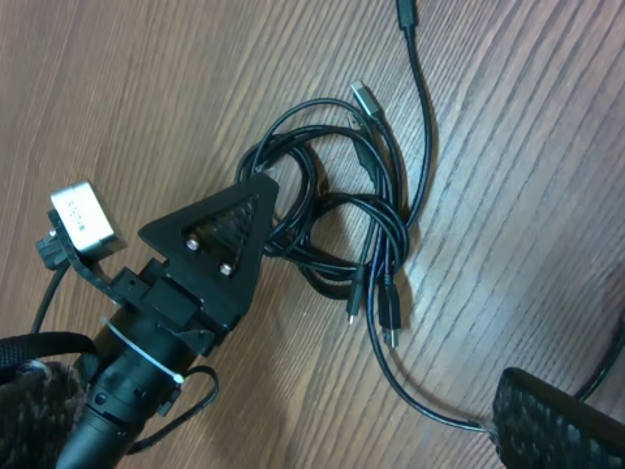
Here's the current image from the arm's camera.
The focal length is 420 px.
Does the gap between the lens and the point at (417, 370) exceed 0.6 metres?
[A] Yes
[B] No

B

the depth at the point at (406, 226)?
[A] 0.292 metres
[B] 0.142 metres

A

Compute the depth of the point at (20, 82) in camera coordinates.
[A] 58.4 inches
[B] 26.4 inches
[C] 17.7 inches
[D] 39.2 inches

C

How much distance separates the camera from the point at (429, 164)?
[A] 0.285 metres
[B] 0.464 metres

A

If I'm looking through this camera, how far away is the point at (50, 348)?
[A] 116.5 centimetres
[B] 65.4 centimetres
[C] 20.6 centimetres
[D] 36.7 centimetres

C

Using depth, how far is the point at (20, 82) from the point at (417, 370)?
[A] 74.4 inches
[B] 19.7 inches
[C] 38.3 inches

B

